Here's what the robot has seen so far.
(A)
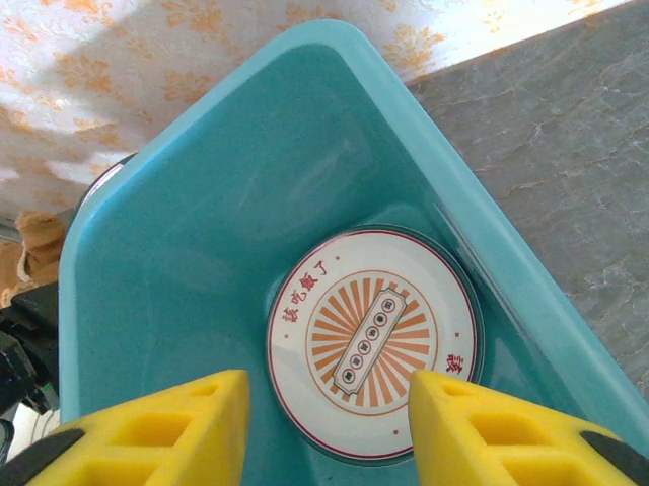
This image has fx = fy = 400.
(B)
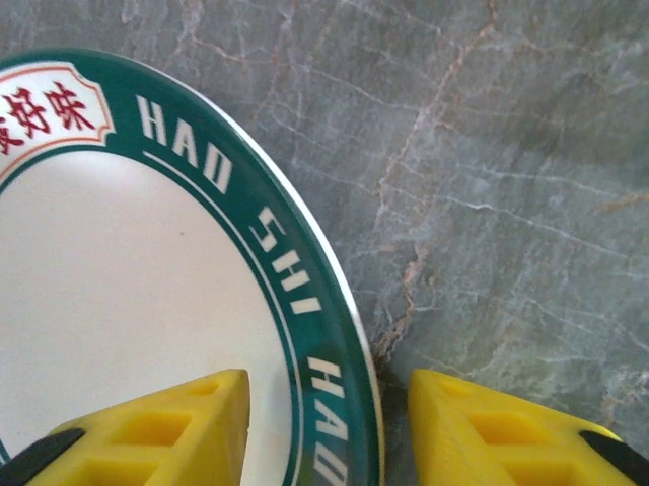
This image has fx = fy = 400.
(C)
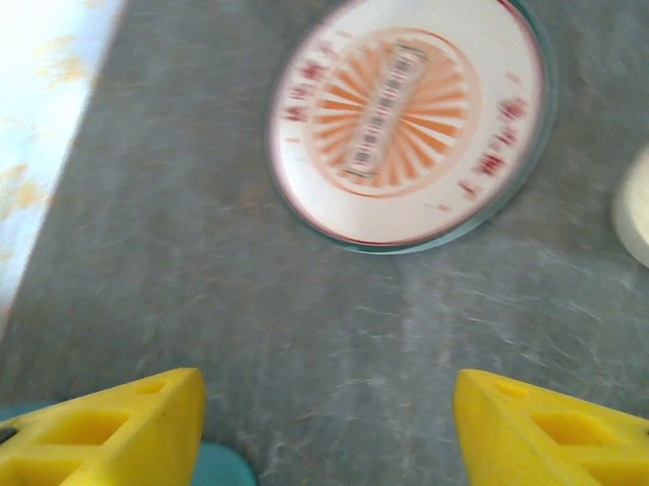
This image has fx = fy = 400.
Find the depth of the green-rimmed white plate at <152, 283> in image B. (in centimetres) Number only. 11.5
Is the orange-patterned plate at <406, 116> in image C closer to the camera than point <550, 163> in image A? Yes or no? Yes
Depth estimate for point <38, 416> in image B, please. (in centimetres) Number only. 14.3
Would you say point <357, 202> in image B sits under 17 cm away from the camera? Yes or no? Yes
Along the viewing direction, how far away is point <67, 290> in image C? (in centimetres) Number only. 40.6
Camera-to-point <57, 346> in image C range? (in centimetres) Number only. 40.3
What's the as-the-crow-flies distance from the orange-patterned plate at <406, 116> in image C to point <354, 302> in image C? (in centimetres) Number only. 12.4
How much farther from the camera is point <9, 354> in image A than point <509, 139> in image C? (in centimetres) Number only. 5.0
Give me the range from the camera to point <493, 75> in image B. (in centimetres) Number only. 7.9
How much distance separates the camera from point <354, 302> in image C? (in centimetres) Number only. 25.8
